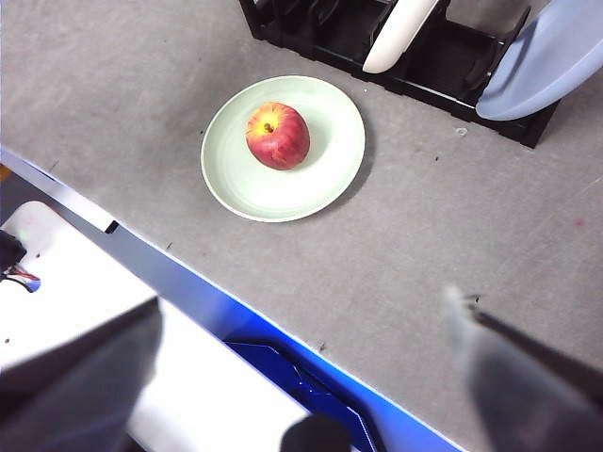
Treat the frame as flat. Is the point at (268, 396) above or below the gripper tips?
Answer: below
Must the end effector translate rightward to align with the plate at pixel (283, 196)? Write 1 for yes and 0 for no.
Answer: 0
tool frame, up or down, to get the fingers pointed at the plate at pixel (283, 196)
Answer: down
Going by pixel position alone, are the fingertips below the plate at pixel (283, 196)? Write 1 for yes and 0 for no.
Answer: 1
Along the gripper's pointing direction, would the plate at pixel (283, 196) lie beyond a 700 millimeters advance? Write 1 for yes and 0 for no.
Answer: 0
